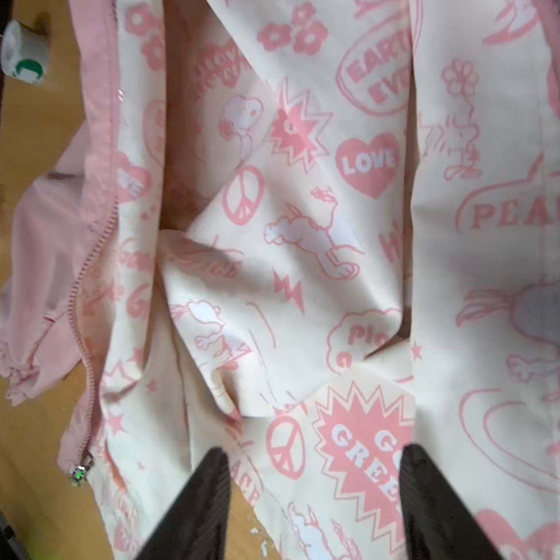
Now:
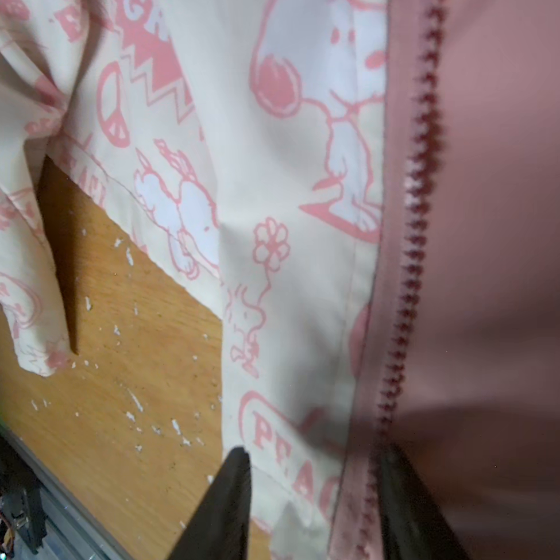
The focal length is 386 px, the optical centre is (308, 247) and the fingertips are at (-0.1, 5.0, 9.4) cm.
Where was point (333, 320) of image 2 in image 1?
out of view
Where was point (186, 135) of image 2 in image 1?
[361, 532]
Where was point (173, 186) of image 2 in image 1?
[336, 550]
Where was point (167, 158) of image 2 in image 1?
[339, 536]
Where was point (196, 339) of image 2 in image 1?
out of view
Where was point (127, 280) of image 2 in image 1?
out of view
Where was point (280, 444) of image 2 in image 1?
out of view
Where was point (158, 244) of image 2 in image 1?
out of view
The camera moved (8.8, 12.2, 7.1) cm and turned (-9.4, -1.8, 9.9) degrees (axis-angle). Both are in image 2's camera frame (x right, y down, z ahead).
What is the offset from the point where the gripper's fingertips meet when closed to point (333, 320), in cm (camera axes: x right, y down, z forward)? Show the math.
Match in image 1: out of view, so can't triangulate
Depth by eye: about 9.4 cm
Right of the camera: about 0.6 cm
Down from the camera: about 1.6 cm
Offset = (right, down, depth) - fingertips = (0.6, 1.6, 9.4) - (-0.1, 5.0, 9.4) = (0.7, -3.4, 0.0) cm
Would closing now pinch that exact spot? no
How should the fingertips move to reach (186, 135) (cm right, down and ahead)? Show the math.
Match in image 1: (361, 532)
Lens distortion: small, but non-square pixels can throw off triangulation
Depth by eye: about 12.4 cm
Right of the camera: about -3.9 cm
Down from the camera: about -3.4 cm
Offset = (right, down, depth) - fingertips = (-3.9, -3.4, 12.4) - (-0.1, 5.0, 9.4) = (-3.8, -8.4, 3.0) cm
Would closing now pinch that exact spot? no
